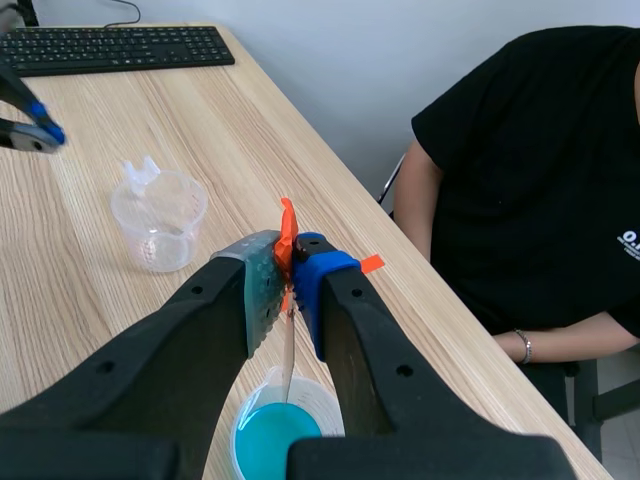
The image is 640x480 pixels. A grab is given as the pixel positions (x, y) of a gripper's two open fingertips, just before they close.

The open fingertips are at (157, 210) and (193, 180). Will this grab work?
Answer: Yes

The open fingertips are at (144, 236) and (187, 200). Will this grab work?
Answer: No

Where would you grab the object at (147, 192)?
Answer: [[116, 258], [148, 229]]

